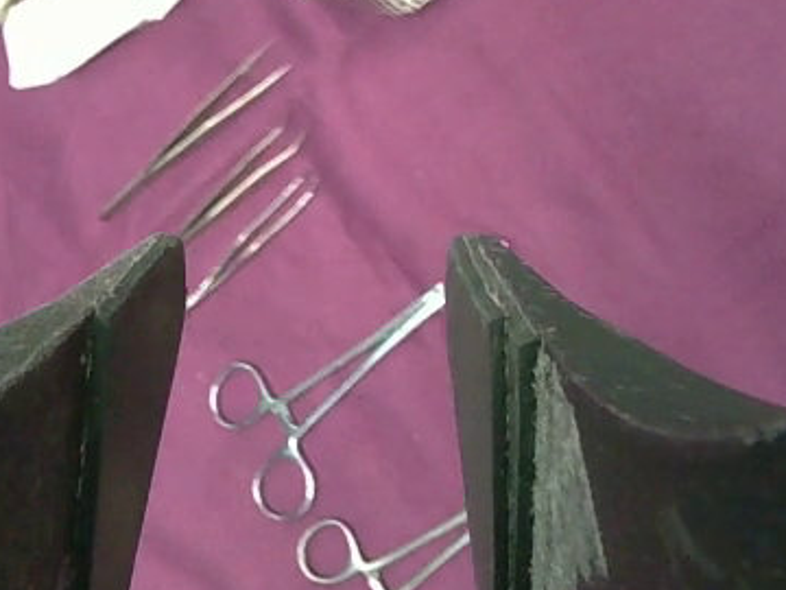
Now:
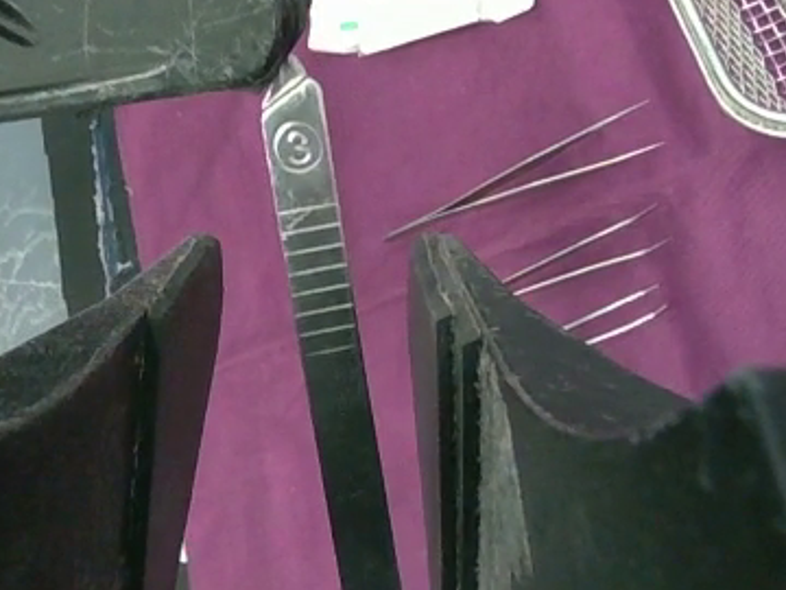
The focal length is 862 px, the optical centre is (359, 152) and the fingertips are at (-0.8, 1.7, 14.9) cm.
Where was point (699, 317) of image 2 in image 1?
[341, 179]
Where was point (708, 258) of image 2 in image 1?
[336, 132]
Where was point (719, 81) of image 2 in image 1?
out of view
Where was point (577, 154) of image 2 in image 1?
[234, 95]
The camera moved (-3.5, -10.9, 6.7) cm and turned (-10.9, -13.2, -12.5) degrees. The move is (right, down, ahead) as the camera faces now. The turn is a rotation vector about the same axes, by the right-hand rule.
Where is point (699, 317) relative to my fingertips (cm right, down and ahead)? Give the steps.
Match in image 1: (341, 179)
Lens distortion: small
With the camera's turn undone = (341, 179) rotated by (10.9, 13.2, 12.5) degrees = (555, 31)
Disparity in y = 31 - 317 = -286 px
Pixels from centre = 31 - 152 = -121 px
Depth = (focal length * move down - pixels from centre * move ahead) / disparity = (862 * (-10.9) - (-121) * 6.7) / (-286) = (-9395.8 - (-810.7)) / (-286) = -8585.1 / (-286) = 30.0 cm
Right of the camera = (x - centre x) * depth / focal length = (699 - 359) * 30.0 / 862 = 11.8 cm
Down from the camera = (y - centre y) * depth / focal length = (317 - 152) * 30.0 / 862 = 5.7 cm
From the fingertips = (right, down, depth) - fingertips = (11.8, 5.7, 30.0) - (-0.8, 1.7, 14.9) = (12.6, 4.0, 15.1) cm
Between the fingers? no
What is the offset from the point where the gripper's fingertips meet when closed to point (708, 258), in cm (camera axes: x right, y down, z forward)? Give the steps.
Match in image 1: (336, 132)
Lens distortion: small
With the camera's turn undone = (336, 132) rotated by (10.9, 13.2, 12.5) degrees = (562, -19)
Disparity in y = -19 - 258 = -277 px
Pixels from centre = -19 - 152 = -171 px
Depth = (focal length * move down - pixels from centre * move ahead) / disparity = (862 * (-10.9) - (-171) * 6.7) / (-277) = (-9395.8 - (-1145.7)) / (-277) = -8250.1 / (-277) = 29.8 cm
Right of the camera = (x - centre x) * depth / focal length = (708 - 359) * 29.8 / 862 = 12.1 cm
Down from the camera = (y - centre y) * depth / focal length = (258 - 152) * 29.8 / 862 = 3.7 cm
From the fingertips = (right, down, depth) - fingertips = (12.1, 3.7, 29.8) - (-0.8, 1.7, 14.9) = (12.9, 2.0, 14.9) cm
Between the fingers? no
